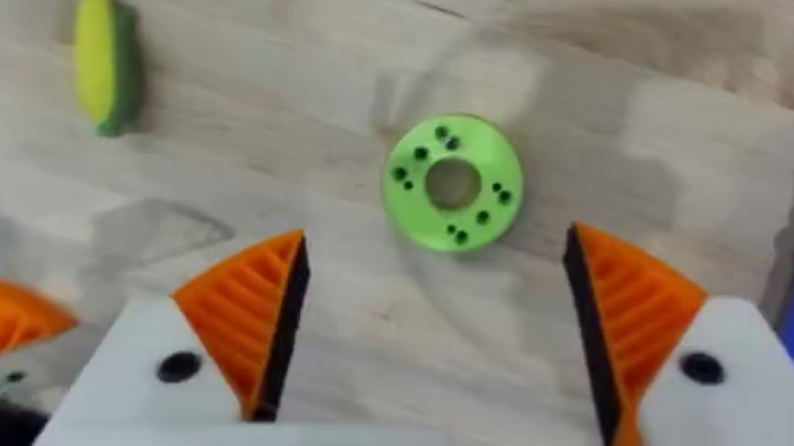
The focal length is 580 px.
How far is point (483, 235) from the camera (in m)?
0.378
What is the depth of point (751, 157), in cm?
37.0
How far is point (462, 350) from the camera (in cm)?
41.8
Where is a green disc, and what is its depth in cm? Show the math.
Location: (452, 183)
Endpoints: (382, 183), (521, 183)
Apparent span = 521 - 382 = 139 px
True span ≈ 8.9 cm
Depth = focal length × true span / apparent span = 580 × 8.9 / 139 = 37.1 cm
